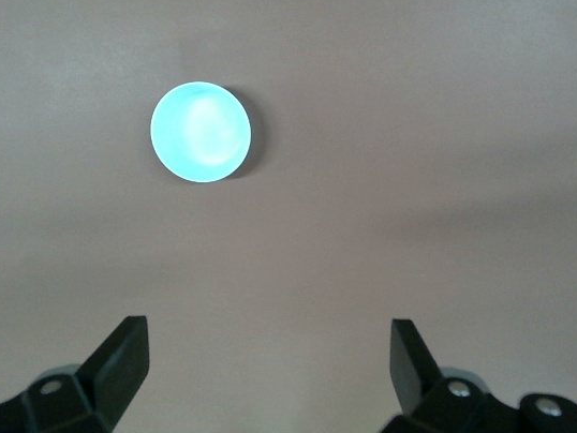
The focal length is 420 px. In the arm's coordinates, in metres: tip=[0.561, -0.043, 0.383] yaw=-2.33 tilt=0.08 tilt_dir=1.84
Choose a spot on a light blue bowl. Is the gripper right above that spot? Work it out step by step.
Light blue bowl: pixel (198, 124)
Going straight down, the gripper lands at: (301, 169)
Offset right in the image ~ -0.131 m
Offset up in the image ~ 0.059 m
Image right, in the arm's axes = (cos(yaw), sin(yaw)) = (cos(-2.33), sin(-2.33)) = (-0.688, -0.725)
Image up, in the arm's axes = (-sin(yaw), cos(yaw)) = (0.725, -0.688)
Move = offset right * image right + offset up * image up = -0.131 * (-0.688, -0.725) + 0.059 * (0.725, -0.688) = (0.133, 0.054) m
Goal = tip + move = (0.561, -0.043) + (0.133, 0.054) = (0.694, 0.011) m
Length of the move = sqrt(0.133**2 + 0.054**2) = 0.144 m
Lined up (within 0.02 m)? 0.144 >= 0.02, so no
